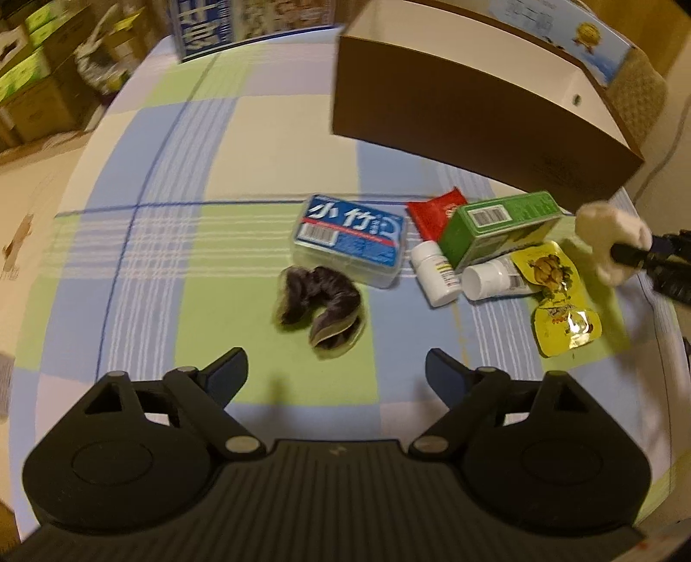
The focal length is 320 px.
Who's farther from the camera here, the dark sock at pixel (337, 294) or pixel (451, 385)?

The dark sock at pixel (337, 294)

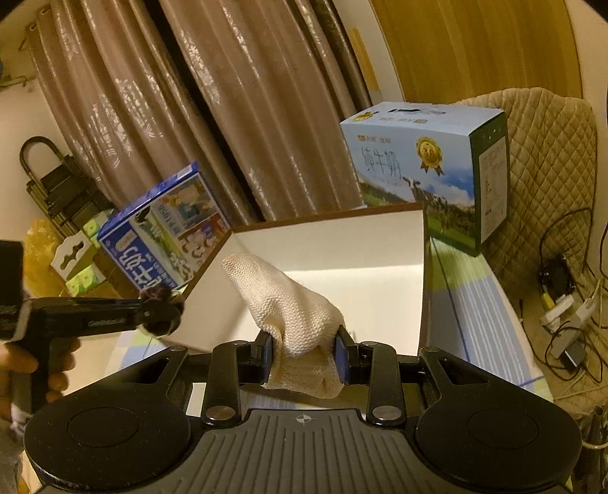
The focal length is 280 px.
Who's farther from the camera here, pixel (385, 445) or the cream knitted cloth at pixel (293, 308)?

The cream knitted cloth at pixel (293, 308)

